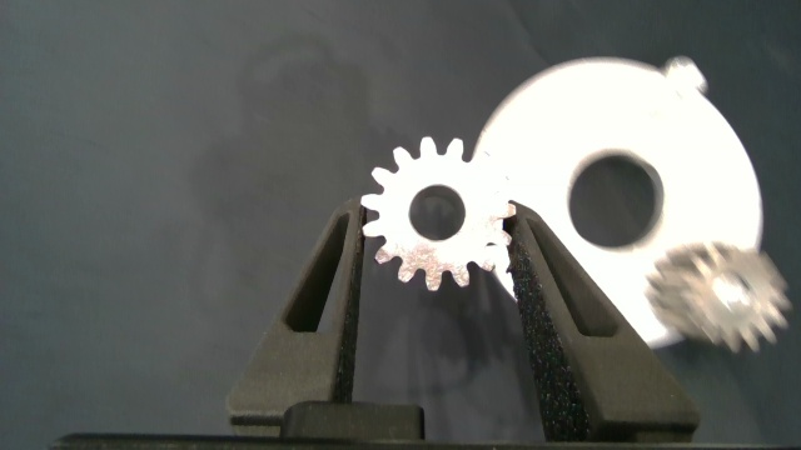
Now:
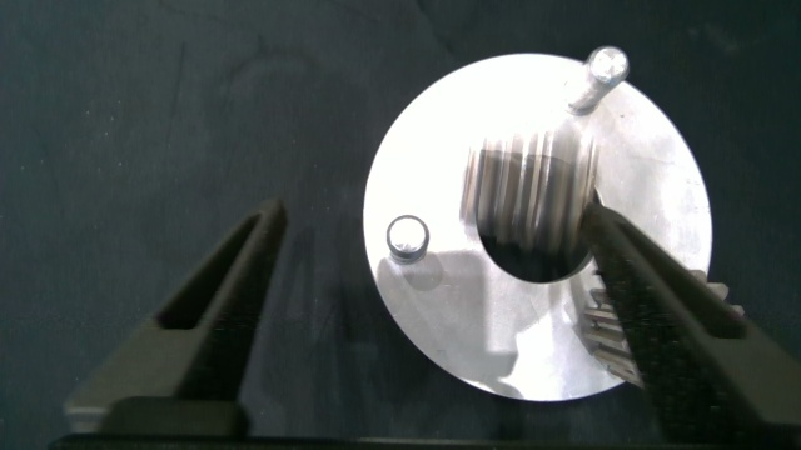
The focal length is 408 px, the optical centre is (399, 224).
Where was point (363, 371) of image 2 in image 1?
[463, 315]
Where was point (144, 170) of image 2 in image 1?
[289, 144]
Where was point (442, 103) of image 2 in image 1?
[538, 99]
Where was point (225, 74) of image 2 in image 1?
[355, 67]
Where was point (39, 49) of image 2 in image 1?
[205, 41]
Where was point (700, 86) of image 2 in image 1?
[758, 92]
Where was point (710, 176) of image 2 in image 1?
[760, 170]
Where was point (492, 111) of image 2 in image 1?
[579, 108]
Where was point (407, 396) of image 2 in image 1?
[498, 336]
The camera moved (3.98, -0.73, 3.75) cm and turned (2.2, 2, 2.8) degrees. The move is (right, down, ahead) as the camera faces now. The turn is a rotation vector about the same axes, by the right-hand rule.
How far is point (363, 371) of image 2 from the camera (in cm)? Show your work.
In image 1: (463, 315)
Lens distortion: small
With the camera's turn undone = (463, 315) rotated by (-2.2, -2, -2.8) degrees = (454, 328)
Disparity in x = 454 - 363 = 91 px
Pixels from centre = 454 - 399 = 55 px
Depth = (focal length * move right - pixels from centre * move ahead) / disparity = (408 * 3.98 - 55 * 3.75) / 91 = (1623.84 - 206.25) / 91 = 1417.59 / 91 = 15.6 cm
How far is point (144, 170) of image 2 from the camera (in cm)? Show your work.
In image 1: (289, 144)
Lens distortion: small
With the camera's turn undone = (289, 144) rotated by (-2.2, -2, -2.8) degrees = (271, 165)
Disparity in x = 271 - 144 = 127 px
Pixels from centre = 271 - 399 = -128 px
Depth = (focal length * move right - pixels from centre * move ahead) / disparity = (408 * 3.98 - (-128) * 3.75) / 127 = (1623.84 - (-480)) / 127 = 2103.84 / 127 = 16.6 cm
